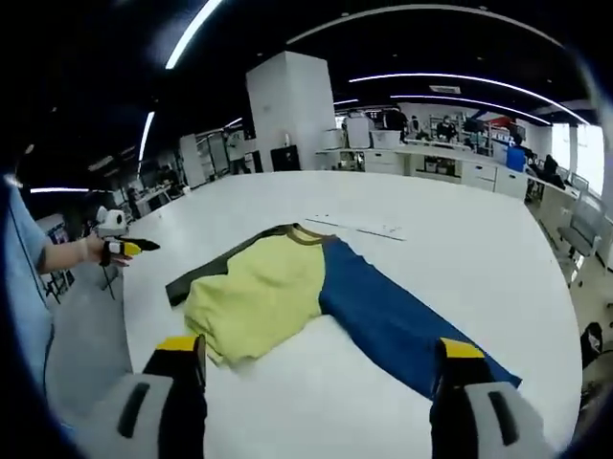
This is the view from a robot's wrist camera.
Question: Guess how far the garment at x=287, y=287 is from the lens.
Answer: 13.1in or so.

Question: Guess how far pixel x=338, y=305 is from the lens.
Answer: 10.7in or so.

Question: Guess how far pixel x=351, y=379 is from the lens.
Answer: 7.5in or so.

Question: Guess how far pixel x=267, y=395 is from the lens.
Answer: 7.1in or so.

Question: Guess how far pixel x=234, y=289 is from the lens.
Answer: 11.7in or so.

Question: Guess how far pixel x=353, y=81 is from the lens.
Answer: 152.3in or so.

